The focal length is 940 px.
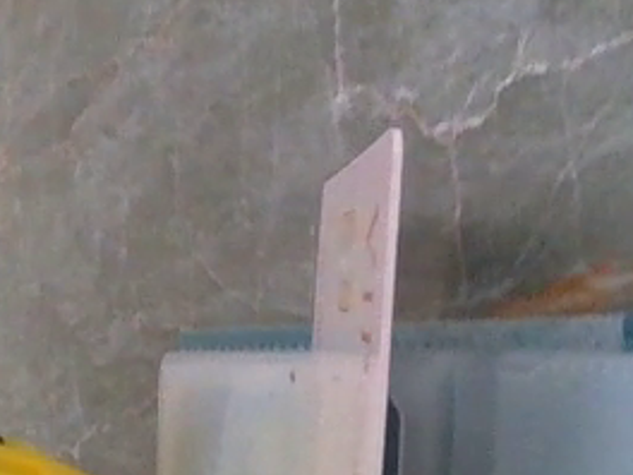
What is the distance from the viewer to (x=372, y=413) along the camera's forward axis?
89 millimetres

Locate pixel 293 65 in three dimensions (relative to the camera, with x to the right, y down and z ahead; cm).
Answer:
(-0.4, -2.9, 16.6)

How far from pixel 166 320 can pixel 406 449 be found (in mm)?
78

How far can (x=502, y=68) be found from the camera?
0.13m

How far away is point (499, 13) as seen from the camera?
0.13 m

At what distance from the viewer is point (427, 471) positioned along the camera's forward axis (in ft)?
0.39

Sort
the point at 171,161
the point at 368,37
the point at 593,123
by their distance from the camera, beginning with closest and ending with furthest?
the point at 593,123
the point at 368,37
the point at 171,161

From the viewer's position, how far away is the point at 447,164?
133mm

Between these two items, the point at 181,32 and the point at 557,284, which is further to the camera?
the point at 181,32

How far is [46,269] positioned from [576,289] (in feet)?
0.52

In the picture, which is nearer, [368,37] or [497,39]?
[497,39]

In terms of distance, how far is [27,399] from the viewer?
0.24 m

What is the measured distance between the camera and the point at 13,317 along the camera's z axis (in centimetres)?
25.1

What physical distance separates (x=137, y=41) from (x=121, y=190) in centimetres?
3.3

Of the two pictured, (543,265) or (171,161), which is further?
(171,161)

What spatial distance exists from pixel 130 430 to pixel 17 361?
0.07 metres

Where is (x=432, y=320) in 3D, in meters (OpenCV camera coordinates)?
(0.016, 0.012, 0.130)

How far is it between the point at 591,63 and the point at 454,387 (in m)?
0.04

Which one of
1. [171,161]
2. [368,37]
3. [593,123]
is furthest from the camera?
[171,161]

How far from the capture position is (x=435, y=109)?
5.38 inches

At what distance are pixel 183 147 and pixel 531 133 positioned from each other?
89 mm

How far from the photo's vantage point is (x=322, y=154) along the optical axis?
0.16 m

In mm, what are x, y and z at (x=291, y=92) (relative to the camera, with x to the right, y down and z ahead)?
(-4, -25, 166)
